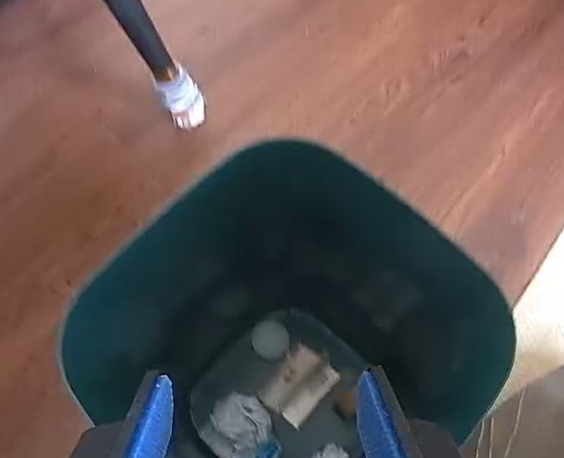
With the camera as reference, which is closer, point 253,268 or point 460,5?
point 253,268

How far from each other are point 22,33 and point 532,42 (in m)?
0.93

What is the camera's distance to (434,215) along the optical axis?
2.044 feet

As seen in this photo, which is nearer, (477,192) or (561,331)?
(561,331)

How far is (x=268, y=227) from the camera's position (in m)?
0.41

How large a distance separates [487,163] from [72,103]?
0.62 metres

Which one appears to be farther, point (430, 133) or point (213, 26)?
point (213, 26)

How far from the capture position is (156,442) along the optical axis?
0.324 ft

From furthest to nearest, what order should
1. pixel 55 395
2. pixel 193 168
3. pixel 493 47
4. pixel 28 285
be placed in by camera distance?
pixel 493 47, pixel 193 168, pixel 28 285, pixel 55 395

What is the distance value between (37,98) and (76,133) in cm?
12.3

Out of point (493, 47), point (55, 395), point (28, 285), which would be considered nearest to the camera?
point (55, 395)

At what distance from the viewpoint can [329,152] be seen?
0.32m

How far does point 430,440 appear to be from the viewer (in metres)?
0.09

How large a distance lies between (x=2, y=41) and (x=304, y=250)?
76.5cm

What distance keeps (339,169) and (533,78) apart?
0.58 metres

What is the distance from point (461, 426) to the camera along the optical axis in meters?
0.26

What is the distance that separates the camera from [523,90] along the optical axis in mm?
720

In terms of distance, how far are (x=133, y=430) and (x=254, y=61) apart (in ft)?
2.38

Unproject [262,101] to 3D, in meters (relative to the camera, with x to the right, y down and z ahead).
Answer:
(-0.027, -0.182, 0.716)

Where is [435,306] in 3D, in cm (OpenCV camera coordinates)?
(10.8, 5.4, 34.8)

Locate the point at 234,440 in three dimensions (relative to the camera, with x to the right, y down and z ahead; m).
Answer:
(-0.045, 0.206, 0.467)

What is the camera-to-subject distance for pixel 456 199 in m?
0.63

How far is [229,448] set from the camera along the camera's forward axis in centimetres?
47.4
